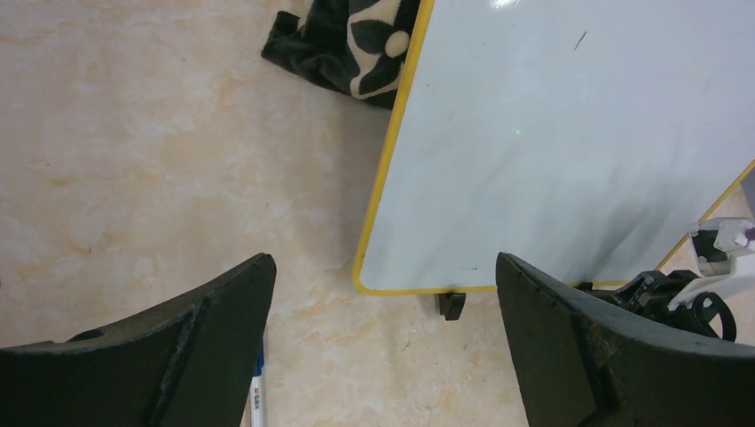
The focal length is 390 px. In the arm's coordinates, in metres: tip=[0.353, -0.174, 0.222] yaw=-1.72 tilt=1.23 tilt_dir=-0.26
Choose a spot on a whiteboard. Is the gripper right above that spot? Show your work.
Whiteboard: at (570, 147)
Spot straight below the gripper: (310, 311)
Offset right in the picture ~ 0.157 m
Offset up in the picture ~ 0.107 m
Picture right, in the arm's axes = (cos(yaw), sin(yaw)) = (cos(-1.72), sin(-1.72)) = (-0.149, -0.989)
Picture up, in the arm's axes = (-sin(yaw), cos(yaw)) = (0.989, -0.149)
Move = offset right * picture right + offset up * picture up = 0.157 * (-0.149, -0.989) + 0.107 * (0.989, -0.149) = (0.082, -0.171) m
New position = tip + move = (0.353, -0.174) + (0.082, -0.171) = (0.435, -0.345) m
Distance to move = sqrt(0.082**2 + (-0.171)**2) = 0.190 m
Lined up (within 0.02 m)? 0.190 >= 0.02, so no
